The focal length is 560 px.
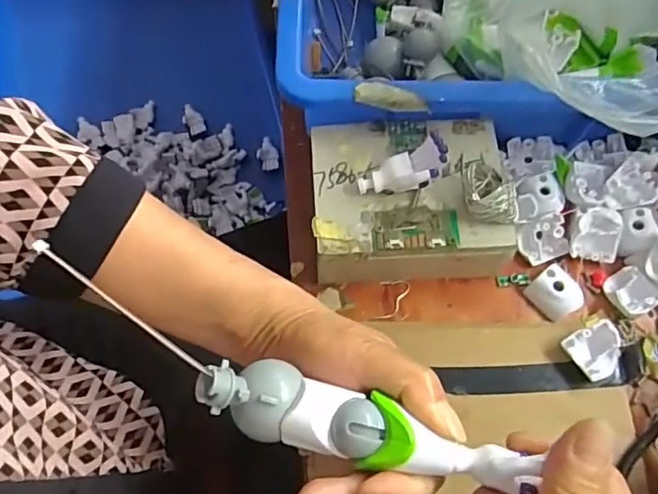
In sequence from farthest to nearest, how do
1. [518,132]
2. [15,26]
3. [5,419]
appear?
1. [15,26]
2. [518,132]
3. [5,419]

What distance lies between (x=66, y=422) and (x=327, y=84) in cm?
24.0

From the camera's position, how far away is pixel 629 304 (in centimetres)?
34.9

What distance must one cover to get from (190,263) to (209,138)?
1.632 feet

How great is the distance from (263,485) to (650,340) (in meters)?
0.578

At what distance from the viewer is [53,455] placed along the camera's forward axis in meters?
0.266

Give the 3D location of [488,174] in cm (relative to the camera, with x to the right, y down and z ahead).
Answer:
(9.4, -4.3, 32.9)

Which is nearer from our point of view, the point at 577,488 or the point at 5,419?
the point at 577,488

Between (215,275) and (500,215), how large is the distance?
166 mm

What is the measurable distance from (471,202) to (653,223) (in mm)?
142

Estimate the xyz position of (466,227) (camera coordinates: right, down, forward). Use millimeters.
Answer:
(84, -12, 338)

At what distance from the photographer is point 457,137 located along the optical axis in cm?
36.5

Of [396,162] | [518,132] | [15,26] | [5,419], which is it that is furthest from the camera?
[15,26]

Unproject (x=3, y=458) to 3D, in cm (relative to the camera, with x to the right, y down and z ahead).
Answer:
(-12.8, 8.3, 21.8)

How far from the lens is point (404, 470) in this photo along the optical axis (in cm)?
23.4

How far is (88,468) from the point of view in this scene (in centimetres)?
29.0

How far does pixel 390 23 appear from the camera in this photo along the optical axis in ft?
1.434

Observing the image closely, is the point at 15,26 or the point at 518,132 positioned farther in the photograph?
the point at 15,26

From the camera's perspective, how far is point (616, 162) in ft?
1.283

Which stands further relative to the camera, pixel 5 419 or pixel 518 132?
pixel 518 132

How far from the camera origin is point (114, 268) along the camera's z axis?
0.938ft

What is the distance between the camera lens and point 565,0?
0.843 feet

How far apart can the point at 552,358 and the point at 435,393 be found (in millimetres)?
140
